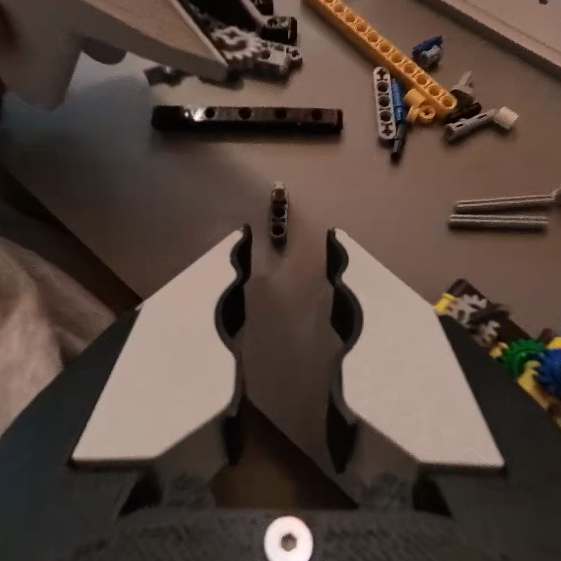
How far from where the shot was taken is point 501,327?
5.44 inches

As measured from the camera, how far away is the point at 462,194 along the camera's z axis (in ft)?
0.558

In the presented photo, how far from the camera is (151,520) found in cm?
5.3

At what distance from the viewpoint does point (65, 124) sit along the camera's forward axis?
0.627 feet

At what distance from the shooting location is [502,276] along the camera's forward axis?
0.160 metres

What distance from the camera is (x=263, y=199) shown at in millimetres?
175

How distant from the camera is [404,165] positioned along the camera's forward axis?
17.5 cm

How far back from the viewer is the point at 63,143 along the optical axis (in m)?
0.189

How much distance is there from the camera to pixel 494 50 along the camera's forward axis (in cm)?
18.8
